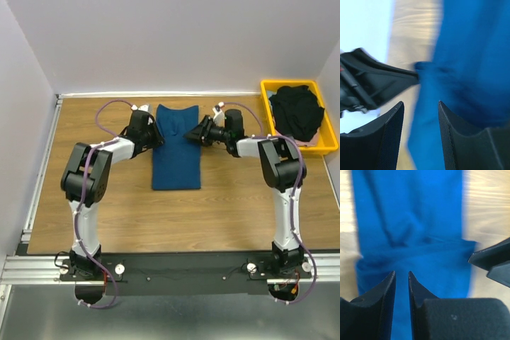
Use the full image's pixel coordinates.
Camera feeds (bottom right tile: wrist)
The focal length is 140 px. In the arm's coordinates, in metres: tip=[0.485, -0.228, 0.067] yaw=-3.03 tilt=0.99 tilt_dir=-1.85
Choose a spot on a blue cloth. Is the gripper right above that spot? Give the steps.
Blue cloth: pixel (409, 216)
Where the gripper would land: (386, 271)
Error right in the image ≈ 0.034 m
Error up in the image ≈ 0.077 m
Image right, in the arm's axes = (cos(yaw), sin(yaw)) = (cos(-3.03), sin(-3.03)) = (-0.994, -0.111)
Image up, in the arm's axes = (-sin(yaw), cos(yaw)) = (0.111, -0.994)
Move = error right × image right + error up × image up = 0.034 × (-0.994, -0.111) + 0.077 × (0.111, -0.994) = (-0.025, -0.080) m
Goal = tip + move = (0.485, -0.228) + (-0.025, -0.080) = (0.460, -0.308) m
Distance to move = √((-0.025)² + (-0.080)²) = 0.084 m
Lined up (within 0.02 m)? 0.084 ≥ 0.02, so no
